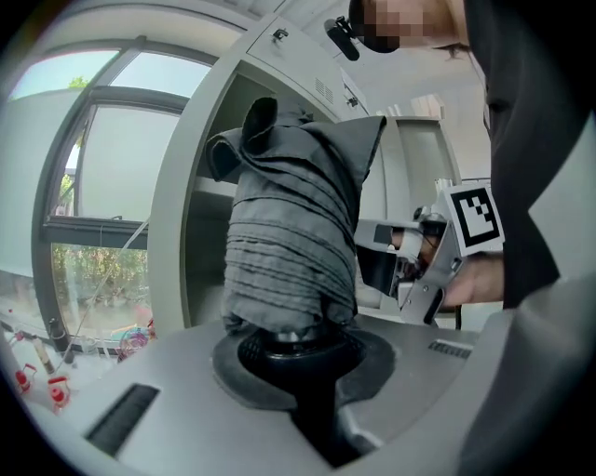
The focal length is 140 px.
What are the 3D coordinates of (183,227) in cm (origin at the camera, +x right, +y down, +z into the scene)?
(-11.5, -1.0, 11.8)

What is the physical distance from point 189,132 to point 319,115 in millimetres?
279

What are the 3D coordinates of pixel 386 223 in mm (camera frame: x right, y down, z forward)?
(92, -14, 132)

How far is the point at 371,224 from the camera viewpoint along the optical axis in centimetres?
14.1

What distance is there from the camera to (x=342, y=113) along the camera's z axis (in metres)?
0.308

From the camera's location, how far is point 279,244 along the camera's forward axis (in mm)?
68

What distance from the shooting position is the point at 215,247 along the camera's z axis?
0.465 m

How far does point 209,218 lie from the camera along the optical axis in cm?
44.5

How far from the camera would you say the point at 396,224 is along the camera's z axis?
0.127 m

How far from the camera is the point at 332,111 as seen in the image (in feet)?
0.908

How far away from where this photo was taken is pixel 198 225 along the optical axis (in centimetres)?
42.4

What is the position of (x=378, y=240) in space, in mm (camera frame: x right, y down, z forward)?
(84, 3, 135)

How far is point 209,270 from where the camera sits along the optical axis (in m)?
0.449

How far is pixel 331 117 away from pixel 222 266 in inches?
22.57
